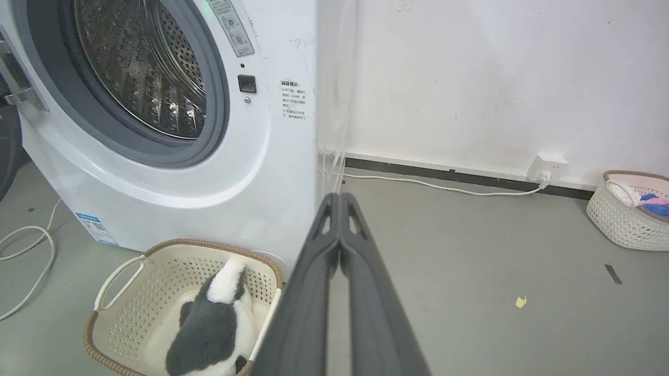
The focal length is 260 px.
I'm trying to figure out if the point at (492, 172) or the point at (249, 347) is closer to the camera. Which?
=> The point at (249, 347).
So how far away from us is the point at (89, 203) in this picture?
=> 21.6 inches.
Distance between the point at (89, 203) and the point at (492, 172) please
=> 45.4 inches.
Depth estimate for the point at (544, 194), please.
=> 36.2 inches.
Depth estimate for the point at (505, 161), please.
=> 34.3 inches.
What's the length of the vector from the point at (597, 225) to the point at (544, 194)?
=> 7.1 inches.
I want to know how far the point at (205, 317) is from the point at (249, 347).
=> 3.6 inches.
